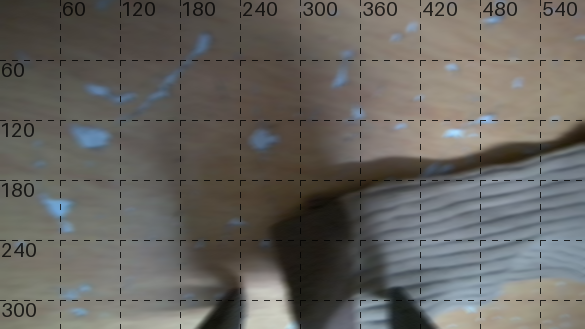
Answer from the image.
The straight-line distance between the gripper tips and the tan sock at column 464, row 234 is 8.4 centimetres.
